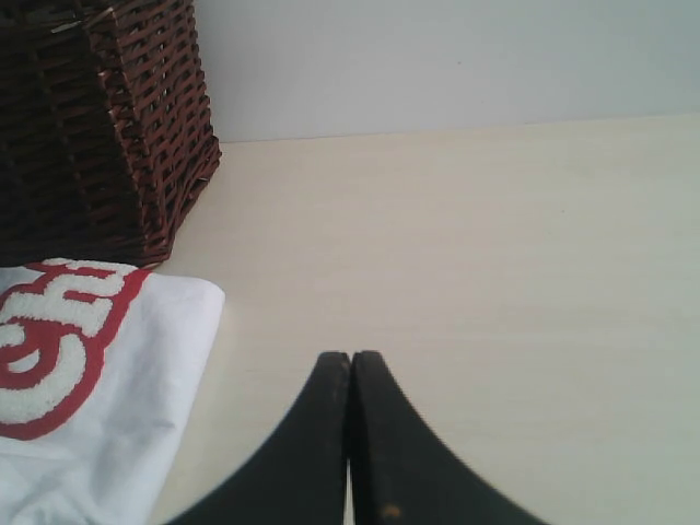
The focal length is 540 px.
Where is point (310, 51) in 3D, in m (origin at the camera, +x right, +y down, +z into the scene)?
(-0.042, -0.212, 0.607)

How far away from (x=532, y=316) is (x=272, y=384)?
0.604ft

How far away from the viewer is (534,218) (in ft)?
1.57

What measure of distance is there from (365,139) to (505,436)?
416 mm

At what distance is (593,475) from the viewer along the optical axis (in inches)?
11.09

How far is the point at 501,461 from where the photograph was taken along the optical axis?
291 mm

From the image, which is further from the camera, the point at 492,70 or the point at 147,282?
the point at 492,70

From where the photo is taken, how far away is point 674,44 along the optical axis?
585 millimetres

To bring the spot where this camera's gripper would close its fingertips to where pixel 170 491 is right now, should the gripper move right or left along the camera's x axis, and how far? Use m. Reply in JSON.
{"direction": "left", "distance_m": 0.093}

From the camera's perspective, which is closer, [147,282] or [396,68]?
[147,282]

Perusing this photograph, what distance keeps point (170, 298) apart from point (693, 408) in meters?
0.33

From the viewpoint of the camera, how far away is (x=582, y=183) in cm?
52.3

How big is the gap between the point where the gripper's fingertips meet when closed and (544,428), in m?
0.23

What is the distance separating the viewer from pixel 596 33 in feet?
1.91

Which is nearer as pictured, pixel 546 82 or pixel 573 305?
pixel 573 305

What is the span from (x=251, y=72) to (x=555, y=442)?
49.8 cm

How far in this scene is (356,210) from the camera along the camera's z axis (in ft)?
1.68

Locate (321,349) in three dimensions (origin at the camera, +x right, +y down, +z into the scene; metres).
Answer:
(-0.018, 0.073, 0.365)

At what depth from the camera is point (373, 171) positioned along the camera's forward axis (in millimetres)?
576

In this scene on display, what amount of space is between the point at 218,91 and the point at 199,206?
172 millimetres

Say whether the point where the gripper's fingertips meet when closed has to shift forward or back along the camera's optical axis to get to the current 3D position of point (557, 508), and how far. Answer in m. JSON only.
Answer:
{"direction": "forward", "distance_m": 0.148}

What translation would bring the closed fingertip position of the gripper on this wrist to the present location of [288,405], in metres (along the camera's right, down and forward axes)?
(-0.036, 0.068, 0.208)

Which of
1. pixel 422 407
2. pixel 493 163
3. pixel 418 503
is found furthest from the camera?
pixel 493 163

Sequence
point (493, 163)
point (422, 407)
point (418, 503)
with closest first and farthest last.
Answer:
point (418, 503) → point (422, 407) → point (493, 163)

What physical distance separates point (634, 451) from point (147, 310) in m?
0.30

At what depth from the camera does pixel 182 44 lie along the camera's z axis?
1.600 ft

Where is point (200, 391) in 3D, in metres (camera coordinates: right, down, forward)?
(-0.093, 0.095, 0.342)
